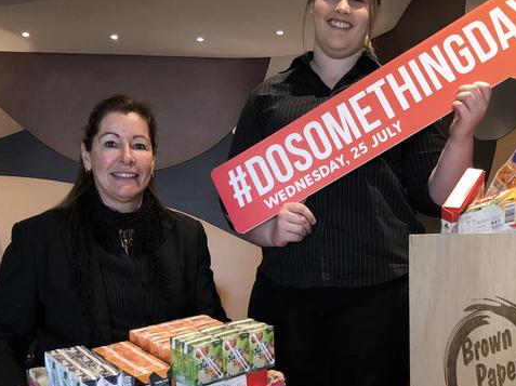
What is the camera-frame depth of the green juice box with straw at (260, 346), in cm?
101.2
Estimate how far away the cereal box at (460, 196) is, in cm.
103.6
